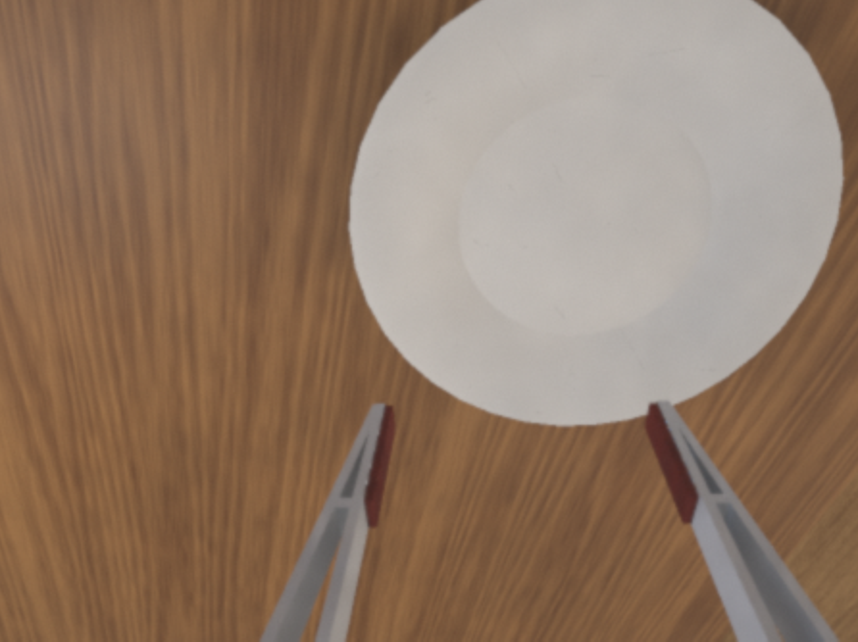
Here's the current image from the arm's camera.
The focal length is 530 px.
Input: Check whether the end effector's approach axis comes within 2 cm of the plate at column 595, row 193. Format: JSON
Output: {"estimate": false}
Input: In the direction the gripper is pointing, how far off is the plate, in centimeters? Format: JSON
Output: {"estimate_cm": 6.4}
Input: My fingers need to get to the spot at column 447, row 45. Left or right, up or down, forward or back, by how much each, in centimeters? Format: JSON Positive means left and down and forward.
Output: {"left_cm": 1.8, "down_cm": -8.1, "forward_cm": 5.2}
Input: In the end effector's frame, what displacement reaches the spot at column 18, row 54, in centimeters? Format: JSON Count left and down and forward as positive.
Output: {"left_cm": 14.4, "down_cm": -7.7, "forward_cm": 6.9}
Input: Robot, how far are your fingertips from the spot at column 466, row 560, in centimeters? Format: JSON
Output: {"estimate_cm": 17.2}
